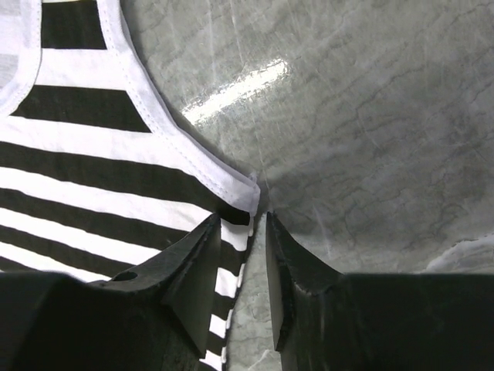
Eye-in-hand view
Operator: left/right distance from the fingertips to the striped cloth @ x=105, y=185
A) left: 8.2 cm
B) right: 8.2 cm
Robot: A) left: 8.2 cm
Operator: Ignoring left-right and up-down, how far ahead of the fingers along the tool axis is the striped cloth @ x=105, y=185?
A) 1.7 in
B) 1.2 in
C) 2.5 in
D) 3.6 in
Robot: B) 1.2 in
